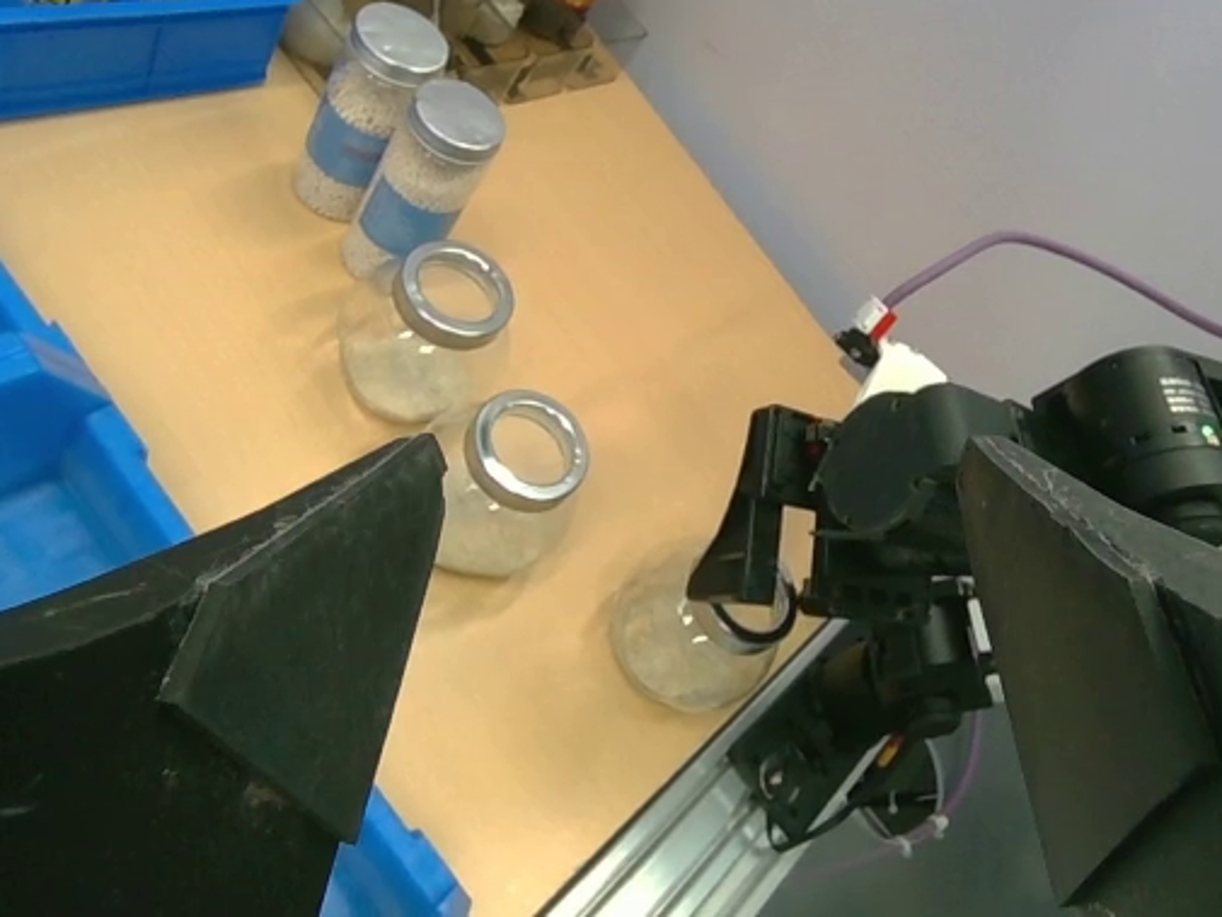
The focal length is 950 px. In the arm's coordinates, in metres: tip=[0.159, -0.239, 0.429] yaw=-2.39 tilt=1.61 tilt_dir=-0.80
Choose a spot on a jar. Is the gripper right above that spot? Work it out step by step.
Jar: pixel (410, 347)
Going straight down, the gripper lands at: (199, 914)
Offset right in the image: about 0.004 m
Offset up in the image: about 0.268 m
Image right, in the arm's axes = (cos(yaw), sin(yaw)) = (cos(-2.39), sin(-2.39)) = (-0.731, -0.683)
Image up, in the arm's axes = (-sin(yaw), cos(yaw)) = (0.683, -0.731)
Move = offset right * image right + offset up * image up = 0.004 * (-0.731, -0.683) + 0.268 * (0.683, -0.731) = (0.180, -0.199) m
Goal = tip + move = (0.159, -0.239) + (0.180, -0.199) = (0.339, -0.438) m
Length of the move = sqrt(0.180^2 + (-0.199)^2) = 0.268 m
Lined up (within 0.02 m)? 0.268 >= 0.02, so no
